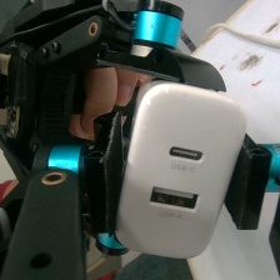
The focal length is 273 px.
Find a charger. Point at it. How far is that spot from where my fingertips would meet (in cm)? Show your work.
Where the fingertips would meet: pixel (166, 164), depth ≈ 11.2 cm
Charger: pixel (180, 168), depth ≈ 8.7 cm
Forward = object depth − fingertip depth = 8.7 − 11.2 = -2.5 cm
Right of the fingertips ≈ 0.3 cm
Down from the fingertips ≈ 0.0 cm
Straight-line distance = √(forward² + right² + down²) = √((-2.5)² + 0.3² + 0.0²) = 2.5 cm
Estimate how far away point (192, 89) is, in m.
0.084
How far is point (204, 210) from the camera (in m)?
0.091
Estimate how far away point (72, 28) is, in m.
0.112
